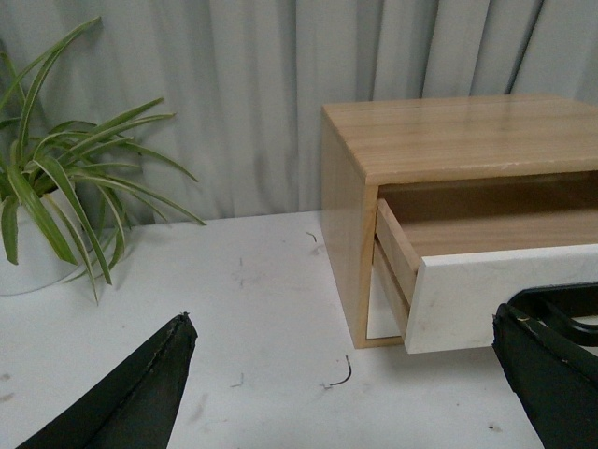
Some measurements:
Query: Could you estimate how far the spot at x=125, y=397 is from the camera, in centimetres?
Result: 6.9
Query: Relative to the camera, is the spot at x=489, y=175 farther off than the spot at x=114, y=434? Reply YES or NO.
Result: YES
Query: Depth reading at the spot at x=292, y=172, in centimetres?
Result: 63.8
